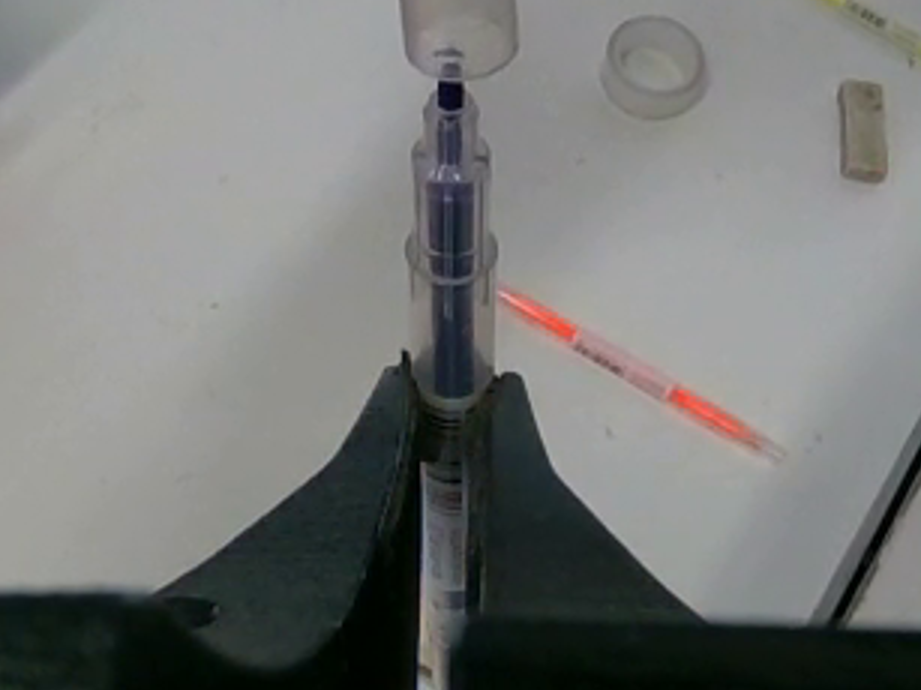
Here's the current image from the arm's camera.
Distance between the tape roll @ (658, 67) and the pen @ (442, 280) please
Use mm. ~498 millimeters
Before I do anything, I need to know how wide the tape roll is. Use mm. ~53 millimeters
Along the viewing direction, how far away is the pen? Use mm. ~121 millimeters
